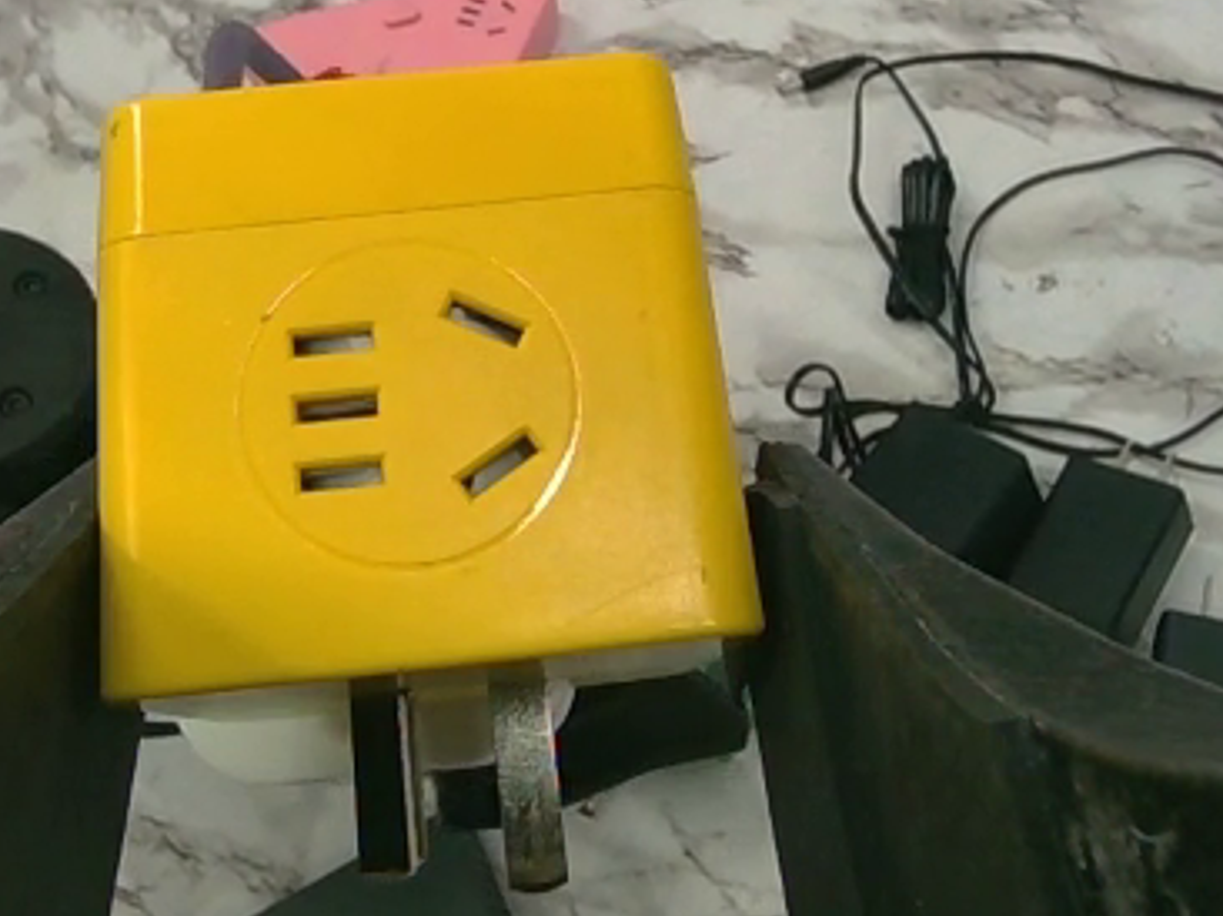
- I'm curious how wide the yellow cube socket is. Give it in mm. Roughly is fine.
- Maybe 56 mm.
